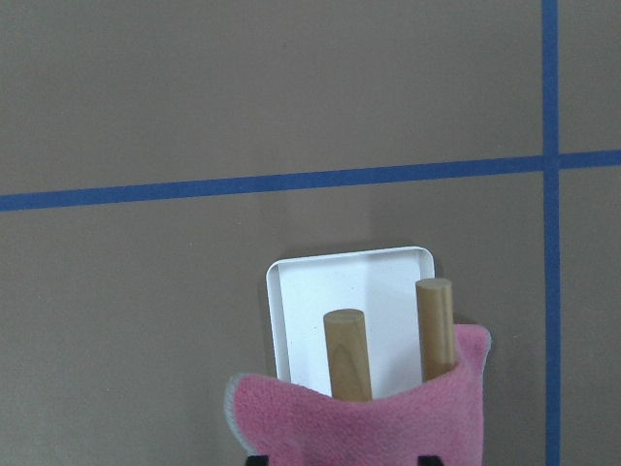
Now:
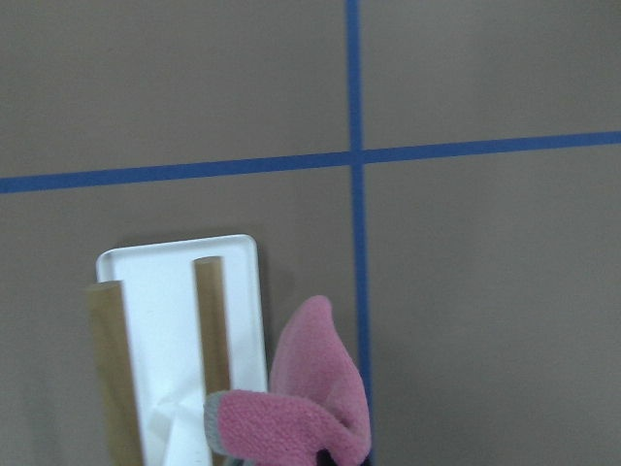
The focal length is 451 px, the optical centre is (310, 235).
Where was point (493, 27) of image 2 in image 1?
out of view
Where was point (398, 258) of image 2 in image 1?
[593, 278]
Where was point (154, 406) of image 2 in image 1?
hidden
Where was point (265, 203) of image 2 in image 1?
[444, 212]
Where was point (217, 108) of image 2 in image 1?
[398, 107]
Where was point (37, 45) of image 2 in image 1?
[215, 43]
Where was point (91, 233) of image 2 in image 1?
[260, 242]
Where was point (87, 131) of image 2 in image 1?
[262, 134]
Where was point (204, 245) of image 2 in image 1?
[375, 257]
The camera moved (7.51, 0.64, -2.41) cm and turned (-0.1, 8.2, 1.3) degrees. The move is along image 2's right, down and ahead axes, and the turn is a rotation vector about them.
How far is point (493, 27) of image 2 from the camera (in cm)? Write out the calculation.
Match in image 1: out of view, so can't triangulate
Depth by eye ~ 33.1 cm
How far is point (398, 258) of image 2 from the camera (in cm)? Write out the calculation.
Match in image 1: (593, 278)
Lens distortion: small
With the camera's turn undone = (593, 278) rotated by (0.1, -8.2, -1.3) degrees = (511, 269)
Disparity in x = 511 - 398 = 113 px
Pixels from centre = 511 - 310 = 201 px
Depth = (focal length * move right - pixels from centre * move ahead) / disparity = (451 * 7.51 - 201 * (-2.41)) / 113 = (3387.01 - (-484.41)) / 113 = 3871.42 / 113 = 34.3 cm
